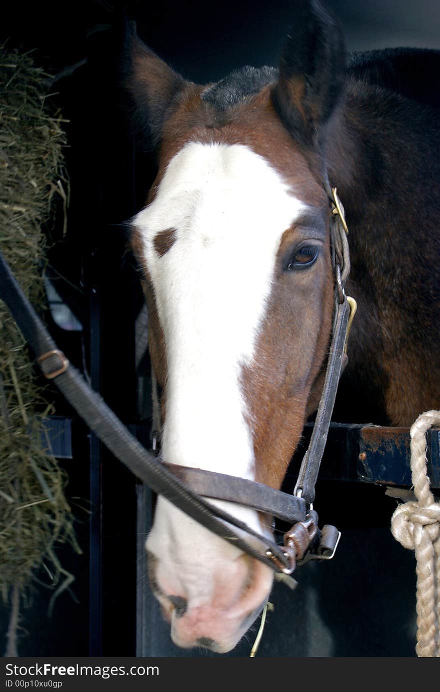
What's the end-to-end length of the metal buckle at (319, 555)?
a: 47 mm
b: 10 mm
c: 5 mm
d: 22 mm
a
how long the brass hardware at (350, 319) is?
a: 211 mm
b: 117 mm
c: 64 mm
d: 381 mm
c
I'd like to know the width of the leather strap at (242, 492).
23 mm
